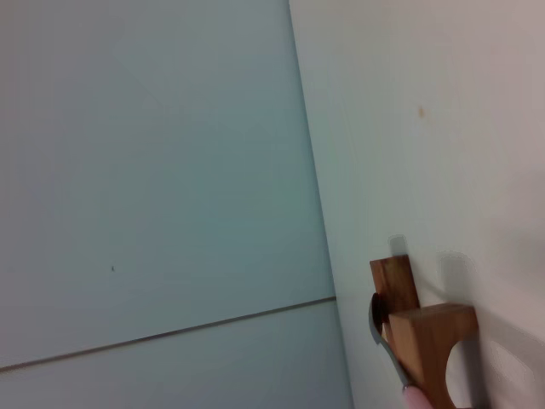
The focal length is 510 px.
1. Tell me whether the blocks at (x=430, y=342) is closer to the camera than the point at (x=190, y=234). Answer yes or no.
yes
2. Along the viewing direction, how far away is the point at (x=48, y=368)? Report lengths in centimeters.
approx. 54.8 centimeters
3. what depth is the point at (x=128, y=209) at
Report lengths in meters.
approx. 0.558 meters
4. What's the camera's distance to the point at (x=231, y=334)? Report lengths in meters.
approx. 0.572 meters
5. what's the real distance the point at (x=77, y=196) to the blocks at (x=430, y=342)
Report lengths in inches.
approx. 16.9 inches
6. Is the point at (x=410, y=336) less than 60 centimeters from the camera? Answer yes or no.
yes
